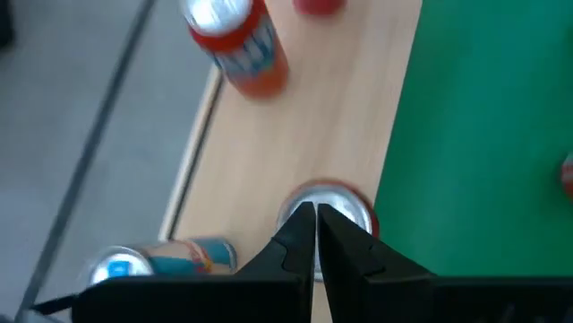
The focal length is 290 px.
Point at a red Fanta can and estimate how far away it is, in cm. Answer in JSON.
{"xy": [231, 28], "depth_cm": 21.1}
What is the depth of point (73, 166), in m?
1.417
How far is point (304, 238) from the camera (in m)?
0.075
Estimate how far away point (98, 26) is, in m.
1.558
